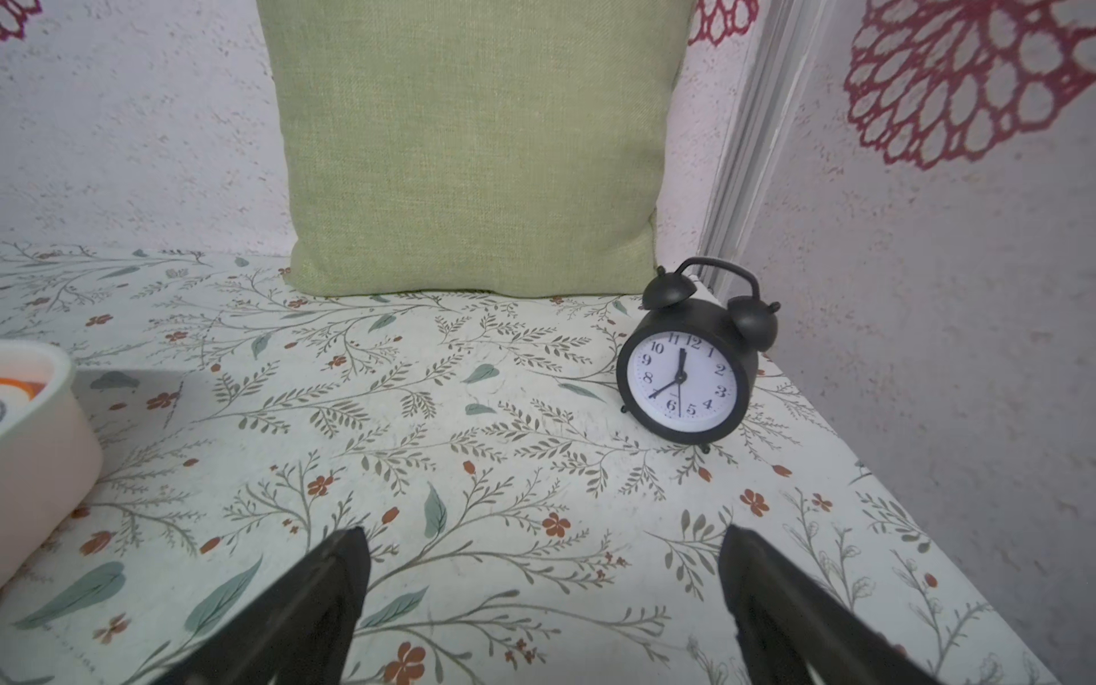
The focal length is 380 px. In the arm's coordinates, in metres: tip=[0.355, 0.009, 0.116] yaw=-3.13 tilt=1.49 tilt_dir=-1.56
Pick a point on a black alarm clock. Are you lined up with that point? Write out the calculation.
Black alarm clock: pixel (681, 379)
Spot straight below the gripper: below the image
Offset right in the image: about 0.095 m
Offset up in the image: about 0.150 m
Image right, in the arm's axes = (cos(yaw), sin(yaw)) = (cos(-3.13), sin(-3.13)) = (-1.000, -0.012)
Image up, in the arm's axes = (-sin(yaw), cos(yaw)) = (0.012, -1.000)
Move = offset right * image right + offset up * image up = 0.095 * (-1.000, -0.012) + 0.150 * (0.012, -1.000) = (-0.093, -0.151) m
New position = tip + move = (0.355, 0.009) + (-0.093, -0.151) = (0.262, -0.142) m
Length of the move = sqrt((-0.093)^2 + (-0.151)^2) = 0.177 m
Lined up (within 0.02 m)? 0.177 >= 0.02, so no
